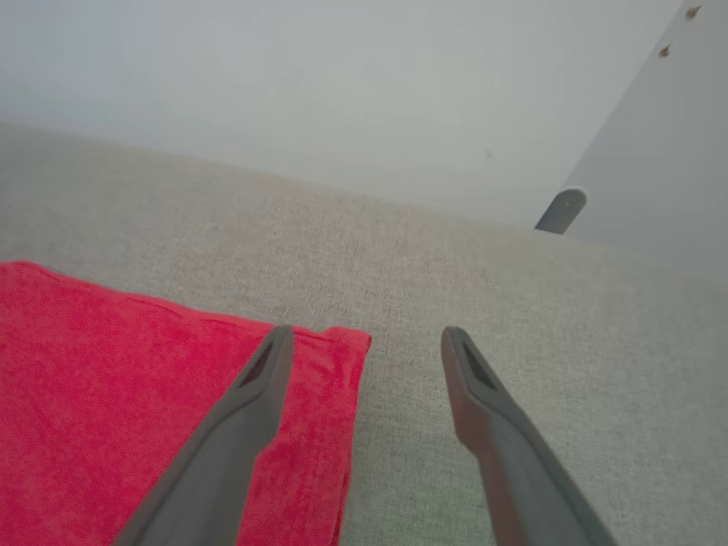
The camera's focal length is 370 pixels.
Out of the spot at pixel 717,368 and the spot at pixel 724,45, the one further from the camera is the spot at pixel 724,45.
The spot at pixel 458,151 appears at a camera distance of 44.6 centimetres.
In this image, the depth of the spot at pixel 726,179 is roughly 42.6 centimetres.
From where the picture was taken, the spot at pixel 321,167 is about 49.4 centimetres away.
The picture puts the spot at pixel 242,186 at a depth of 29.3 centimetres.
